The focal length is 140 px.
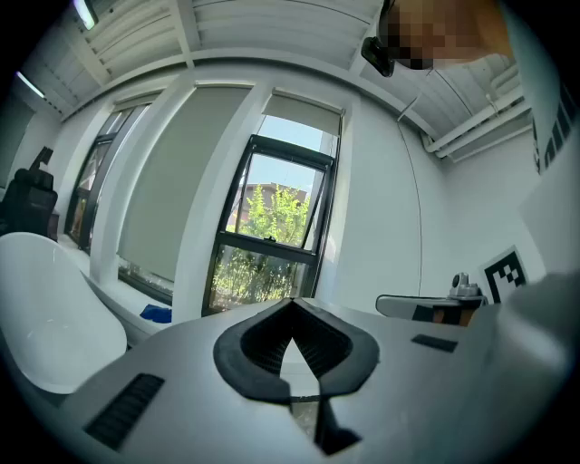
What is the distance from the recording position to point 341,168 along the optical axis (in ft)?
3.22

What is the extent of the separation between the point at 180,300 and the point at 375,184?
1.38 m

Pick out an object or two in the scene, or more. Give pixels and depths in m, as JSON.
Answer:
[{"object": "insect screen", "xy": [301, 113], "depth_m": 1.049}]

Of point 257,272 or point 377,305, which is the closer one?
point 377,305

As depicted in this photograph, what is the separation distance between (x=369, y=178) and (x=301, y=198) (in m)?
0.57

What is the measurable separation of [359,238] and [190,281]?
0.97 m

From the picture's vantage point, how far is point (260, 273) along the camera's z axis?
3.387ft

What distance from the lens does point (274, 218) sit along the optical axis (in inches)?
44.59

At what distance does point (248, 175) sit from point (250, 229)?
48.1 centimetres

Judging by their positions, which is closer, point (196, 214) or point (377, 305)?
point (377, 305)

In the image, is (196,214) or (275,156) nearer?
(196,214)

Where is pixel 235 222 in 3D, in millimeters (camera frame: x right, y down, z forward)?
(-456, -73, 1078)

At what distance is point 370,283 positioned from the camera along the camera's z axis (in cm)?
74.3

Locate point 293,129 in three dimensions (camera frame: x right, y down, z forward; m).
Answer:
(0.025, -1.030, 1.192)

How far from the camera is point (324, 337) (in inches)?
2.59

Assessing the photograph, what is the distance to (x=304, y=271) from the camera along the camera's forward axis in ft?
3.56

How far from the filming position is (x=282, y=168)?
116.5 cm

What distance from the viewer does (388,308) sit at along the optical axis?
0.13 metres
